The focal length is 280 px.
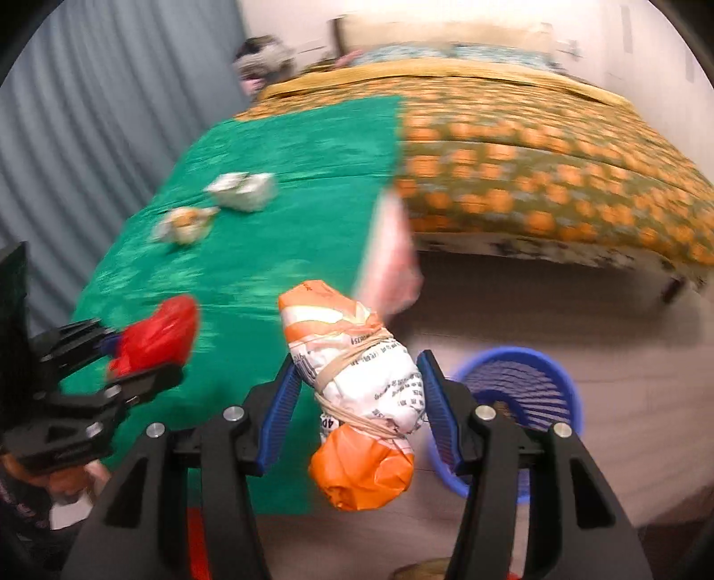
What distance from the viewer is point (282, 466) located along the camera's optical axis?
0.574 ft

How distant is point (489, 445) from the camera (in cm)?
6.0

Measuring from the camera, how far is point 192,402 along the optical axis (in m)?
0.201

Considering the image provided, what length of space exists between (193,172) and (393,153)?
1.733 ft

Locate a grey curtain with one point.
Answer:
(89, 134)

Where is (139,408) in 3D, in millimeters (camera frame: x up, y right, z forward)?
(-120, -228, 202)

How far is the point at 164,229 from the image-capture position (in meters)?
0.331

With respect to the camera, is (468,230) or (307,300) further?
(468,230)

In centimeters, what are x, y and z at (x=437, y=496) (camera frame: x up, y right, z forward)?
(-45.4, 18.2, 47.3)

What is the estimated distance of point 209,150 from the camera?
639mm

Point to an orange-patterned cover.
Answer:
(536, 170)

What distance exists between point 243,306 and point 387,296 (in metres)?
0.142

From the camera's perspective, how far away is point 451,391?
0.087m

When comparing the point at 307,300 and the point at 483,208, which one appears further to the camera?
the point at 483,208

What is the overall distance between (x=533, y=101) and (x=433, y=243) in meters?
0.582

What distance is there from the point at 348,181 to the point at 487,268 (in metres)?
0.605

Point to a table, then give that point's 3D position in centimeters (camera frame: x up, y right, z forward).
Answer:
(297, 230), at (7.6, -7.1, 31.6)

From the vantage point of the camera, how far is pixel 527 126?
1.346 feet

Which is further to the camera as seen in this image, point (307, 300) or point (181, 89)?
point (181, 89)

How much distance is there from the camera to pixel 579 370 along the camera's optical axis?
0.537m
